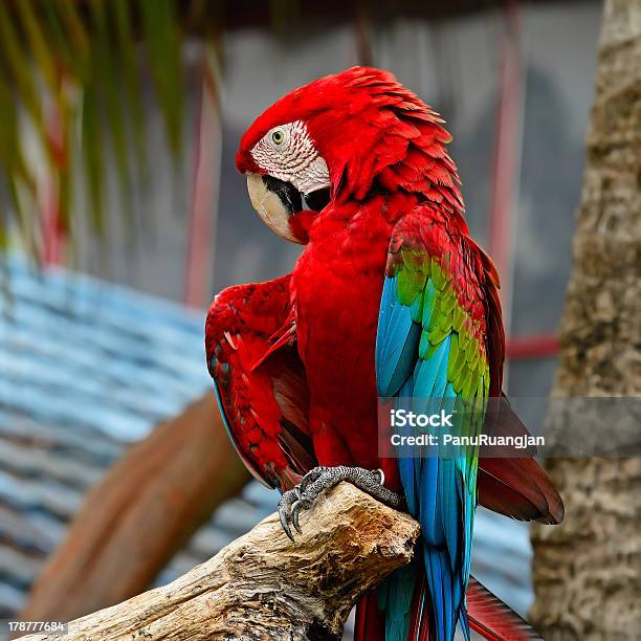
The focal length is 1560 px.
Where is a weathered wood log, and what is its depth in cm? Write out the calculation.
Pixel: (139, 514)
Edge pixels: (41, 619), (221, 420)
Apparent size = sqrt((221 - 41)^2 + (619 - 420)^2) = 268 px
Actual size ≈ 28.9 cm
Distance from the camera = focal length * actual size / apparent size = 1560 * 28.9 / 268 = 168.2 cm
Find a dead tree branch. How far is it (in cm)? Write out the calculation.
Pixel: (271, 580)
Edge pixels: (29, 640), (416, 530)
Apparent size = sqrt((416 - 29)^2 + (640 - 530)^2) = 402 px
Actual size ≈ 29.0 cm
Distance from the camera = focal length * actual size / apparent size = 1560 * 29.0 / 402 = 112.5 cm
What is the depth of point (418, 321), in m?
1.10
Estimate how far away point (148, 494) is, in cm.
167.9
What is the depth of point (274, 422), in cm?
120.9
